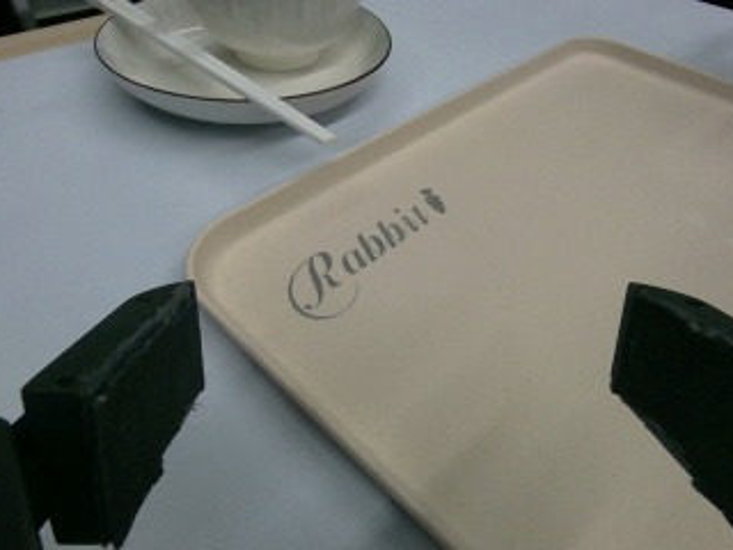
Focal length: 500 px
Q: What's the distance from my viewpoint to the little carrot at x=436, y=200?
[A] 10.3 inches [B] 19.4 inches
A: [A]
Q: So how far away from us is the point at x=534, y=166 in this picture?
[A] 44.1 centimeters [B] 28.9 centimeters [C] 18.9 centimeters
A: [B]
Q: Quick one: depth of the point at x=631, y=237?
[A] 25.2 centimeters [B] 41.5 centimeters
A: [A]
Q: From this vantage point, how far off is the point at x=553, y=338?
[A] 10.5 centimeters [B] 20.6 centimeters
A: [B]
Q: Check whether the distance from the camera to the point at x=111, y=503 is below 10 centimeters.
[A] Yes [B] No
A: [A]
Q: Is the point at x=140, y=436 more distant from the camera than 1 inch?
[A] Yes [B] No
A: [A]
